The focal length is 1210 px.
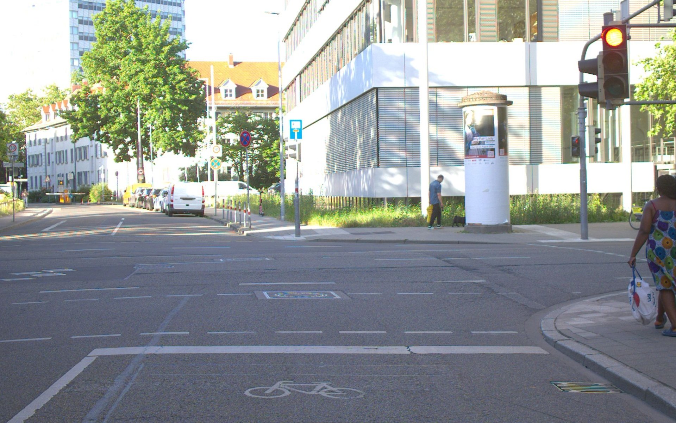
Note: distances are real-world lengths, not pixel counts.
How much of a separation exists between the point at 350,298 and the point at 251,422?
8.33m

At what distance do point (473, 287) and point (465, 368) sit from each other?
7.51 m

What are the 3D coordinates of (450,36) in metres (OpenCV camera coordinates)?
(4.92, -7.29, 51.94)

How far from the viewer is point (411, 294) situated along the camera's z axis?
1692 cm

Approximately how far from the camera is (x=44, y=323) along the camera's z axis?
46.8 feet

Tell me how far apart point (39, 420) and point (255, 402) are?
1.51m

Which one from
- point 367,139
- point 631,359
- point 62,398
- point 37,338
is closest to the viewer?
point 62,398

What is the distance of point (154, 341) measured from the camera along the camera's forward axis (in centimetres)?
1208

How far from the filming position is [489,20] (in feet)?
156

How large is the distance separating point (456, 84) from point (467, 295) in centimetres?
3102

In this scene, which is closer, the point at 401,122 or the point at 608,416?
the point at 608,416

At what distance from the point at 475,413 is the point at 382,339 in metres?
3.97

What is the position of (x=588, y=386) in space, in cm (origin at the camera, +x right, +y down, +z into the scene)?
(205, 144, 979)

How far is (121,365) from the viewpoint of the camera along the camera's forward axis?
34.8ft

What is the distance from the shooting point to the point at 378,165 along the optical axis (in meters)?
49.7

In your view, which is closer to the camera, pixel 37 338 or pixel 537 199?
pixel 37 338

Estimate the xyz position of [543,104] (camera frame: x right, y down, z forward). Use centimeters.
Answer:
(823, -405, 4771)

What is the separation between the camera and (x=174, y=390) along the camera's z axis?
9.18 m

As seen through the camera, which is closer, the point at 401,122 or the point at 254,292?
the point at 254,292

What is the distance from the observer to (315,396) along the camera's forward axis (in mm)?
8991

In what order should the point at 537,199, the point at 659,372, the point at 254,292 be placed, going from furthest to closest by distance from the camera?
the point at 537,199, the point at 254,292, the point at 659,372

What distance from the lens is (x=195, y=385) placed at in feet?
30.8

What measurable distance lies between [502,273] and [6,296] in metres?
8.14
